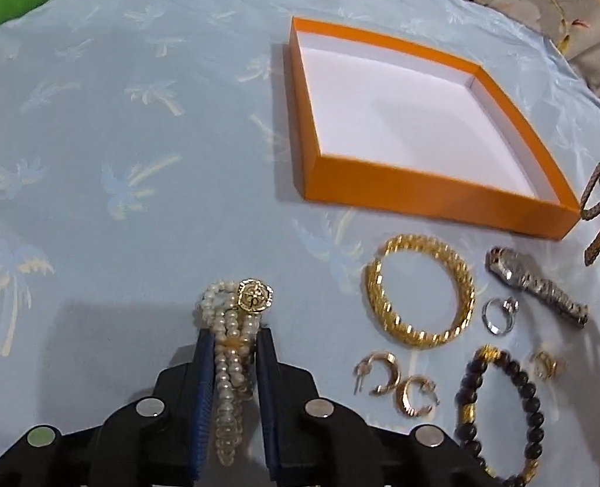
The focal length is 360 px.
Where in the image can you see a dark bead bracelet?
[503, 418]

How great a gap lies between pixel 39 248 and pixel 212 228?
0.085m

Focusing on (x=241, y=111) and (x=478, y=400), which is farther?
(x=241, y=111)

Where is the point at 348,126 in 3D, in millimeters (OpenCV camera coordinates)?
(35, -79, 236)

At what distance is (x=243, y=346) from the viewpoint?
0.391 feet

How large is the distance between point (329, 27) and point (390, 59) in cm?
7.1

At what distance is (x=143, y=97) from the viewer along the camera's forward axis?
21.8 cm

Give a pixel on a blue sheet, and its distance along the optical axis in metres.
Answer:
(12, 192), 0.149 metres

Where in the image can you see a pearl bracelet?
(230,327)

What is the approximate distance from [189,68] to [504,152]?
0.896 feet

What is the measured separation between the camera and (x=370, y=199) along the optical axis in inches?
7.27

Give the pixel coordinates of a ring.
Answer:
(500, 315)

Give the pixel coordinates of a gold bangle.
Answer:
[421, 298]

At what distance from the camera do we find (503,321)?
6.65 inches

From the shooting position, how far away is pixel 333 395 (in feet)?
0.428

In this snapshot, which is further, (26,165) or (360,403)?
(26,165)

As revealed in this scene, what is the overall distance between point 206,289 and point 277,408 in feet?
0.244

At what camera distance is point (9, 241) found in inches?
5.19

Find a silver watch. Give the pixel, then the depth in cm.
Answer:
[535,287], 18.5 cm

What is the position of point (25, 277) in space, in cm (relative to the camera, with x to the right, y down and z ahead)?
(-12.1, 1.5, 12.5)

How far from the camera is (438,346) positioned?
0.502ft

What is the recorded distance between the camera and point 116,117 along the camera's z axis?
7.85 inches

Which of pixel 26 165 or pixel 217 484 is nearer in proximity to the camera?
pixel 217 484
